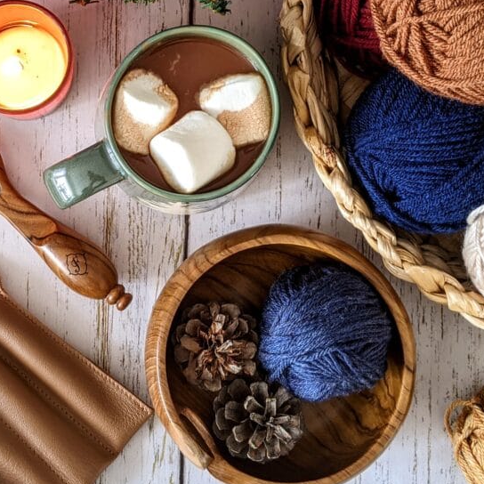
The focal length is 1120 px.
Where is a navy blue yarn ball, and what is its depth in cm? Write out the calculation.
Position in the image: (418, 155)
Opposite edges: (366, 89), (468, 213)
Apparent size = sqrt((468 - 366)^2 + (213 - 89)^2) = 161 px
Physical size ≈ 8.0 cm
Distance = focal length * physical size / apparent size = 1120 * 8.0 / 161 = 55.7 cm
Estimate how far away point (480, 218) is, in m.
0.56
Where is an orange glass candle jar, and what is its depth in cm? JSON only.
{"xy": [17, 59], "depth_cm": 61.6}
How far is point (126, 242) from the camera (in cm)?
64.9
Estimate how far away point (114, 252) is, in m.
0.65
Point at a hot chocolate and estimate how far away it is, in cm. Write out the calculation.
Position in the image: (188, 87)
Opposite edges: (115, 111), (268, 97)
Apparent size = sqrt((268 - 115)^2 + (111 - 97)^2) = 154 px
Physical size ≈ 8.1 cm
Distance = focal length * physical size / apparent size = 1120 * 8.1 / 154 = 58.9 cm
